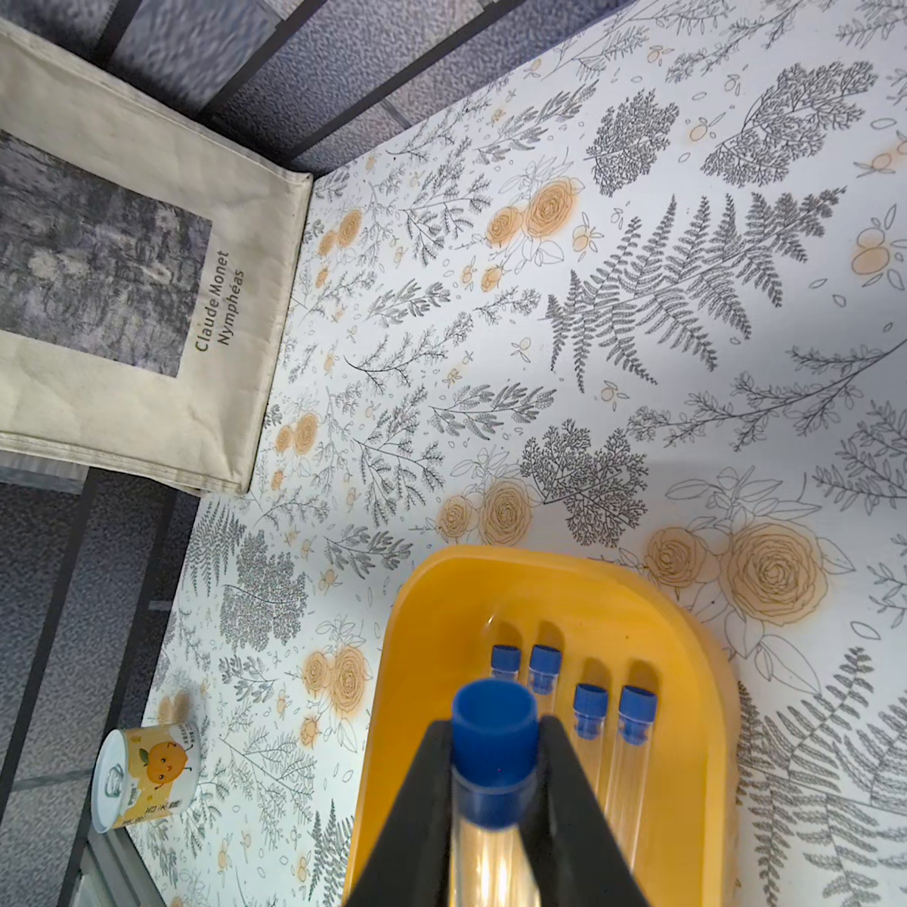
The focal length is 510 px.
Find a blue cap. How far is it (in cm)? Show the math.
Pixel: (492, 713)
Edge pixels: (453, 733), (537, 733)
Size in the image = 537 - 453 = 84 px
Actual size ≈ 1.4 cm
Depth = focal length * actual size / size in the image = 510 * 1.4 / 84 = 8.5 cm
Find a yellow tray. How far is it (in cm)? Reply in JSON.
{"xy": [482, 596], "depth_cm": 27.6}
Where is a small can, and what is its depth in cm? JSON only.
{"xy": [150, 760], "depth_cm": 44.8}
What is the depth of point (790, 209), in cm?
24.3
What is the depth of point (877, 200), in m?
0.220
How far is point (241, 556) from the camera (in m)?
0.513
